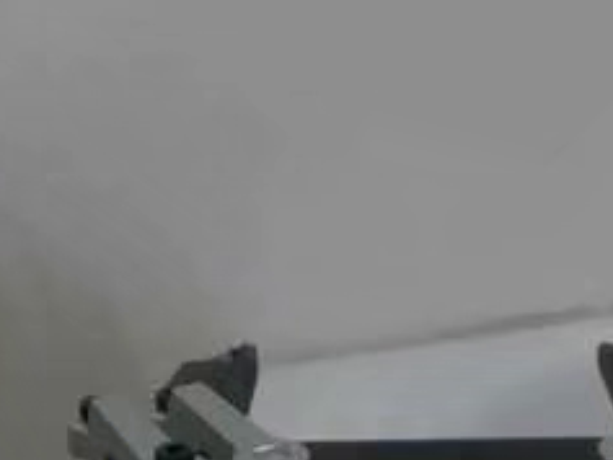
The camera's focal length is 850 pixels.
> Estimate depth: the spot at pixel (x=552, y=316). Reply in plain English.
Looks like 65.5 centimetres.
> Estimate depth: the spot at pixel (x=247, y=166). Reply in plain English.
Looks like 66.4 centimetres.
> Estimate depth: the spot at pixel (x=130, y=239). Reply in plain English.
Looks like 69.6 centimetres.
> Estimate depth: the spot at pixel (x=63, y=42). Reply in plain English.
Looks like 65.9 centimetres.
